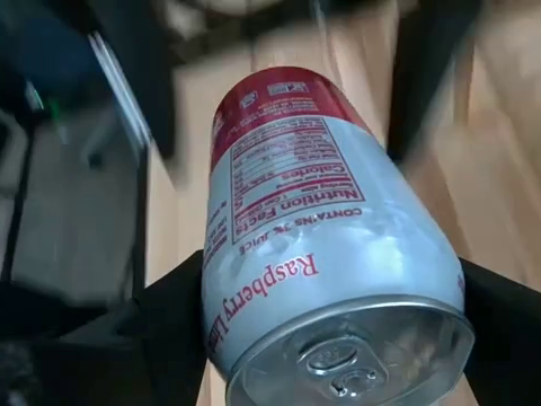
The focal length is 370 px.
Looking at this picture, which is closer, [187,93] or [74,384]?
[74,384]

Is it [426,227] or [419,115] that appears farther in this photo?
[419,115]

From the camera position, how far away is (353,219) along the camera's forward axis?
0.245 feet

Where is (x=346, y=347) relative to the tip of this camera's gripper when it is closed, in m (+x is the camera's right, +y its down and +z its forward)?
(-0.004, 0.011, -0.035)

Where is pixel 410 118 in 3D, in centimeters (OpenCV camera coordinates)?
(4.9, -2.9, 12.4)

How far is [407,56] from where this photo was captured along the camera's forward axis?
122 mm

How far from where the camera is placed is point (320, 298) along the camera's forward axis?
6.7 cm

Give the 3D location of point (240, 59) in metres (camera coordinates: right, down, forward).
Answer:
(-0.046, -0.230, 0.592)

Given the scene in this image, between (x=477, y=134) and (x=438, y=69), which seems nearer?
(x=438, y=69)

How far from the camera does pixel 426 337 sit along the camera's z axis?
75 millimetres

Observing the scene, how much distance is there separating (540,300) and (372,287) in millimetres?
36

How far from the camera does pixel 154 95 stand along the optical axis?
125mm

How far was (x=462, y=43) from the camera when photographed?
0.117 m

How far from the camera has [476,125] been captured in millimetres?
405

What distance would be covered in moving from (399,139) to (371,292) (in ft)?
0.257

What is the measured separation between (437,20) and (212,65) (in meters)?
0.546

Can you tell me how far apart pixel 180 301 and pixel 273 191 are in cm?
3.0

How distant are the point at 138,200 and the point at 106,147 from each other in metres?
0.143

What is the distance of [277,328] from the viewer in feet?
0.218

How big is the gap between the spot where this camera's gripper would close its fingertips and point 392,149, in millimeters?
52

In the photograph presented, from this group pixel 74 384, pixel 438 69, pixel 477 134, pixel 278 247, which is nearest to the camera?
pixel 74 384

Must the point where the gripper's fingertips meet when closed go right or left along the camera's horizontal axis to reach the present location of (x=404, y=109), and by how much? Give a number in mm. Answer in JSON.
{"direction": "right", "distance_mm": 27}

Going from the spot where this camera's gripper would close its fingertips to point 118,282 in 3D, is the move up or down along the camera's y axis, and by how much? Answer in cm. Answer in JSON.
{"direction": "down", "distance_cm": 9.3}

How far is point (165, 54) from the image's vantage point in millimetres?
121

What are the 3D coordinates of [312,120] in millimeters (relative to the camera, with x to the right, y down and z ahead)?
(12, -24, 105)

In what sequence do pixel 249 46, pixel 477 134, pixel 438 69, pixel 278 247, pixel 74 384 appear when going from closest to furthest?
pixel 74 384, pixel 278 247, pixel 438 69, pixel 477 134, pixel 249 46

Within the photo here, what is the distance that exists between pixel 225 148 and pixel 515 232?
36.2cm
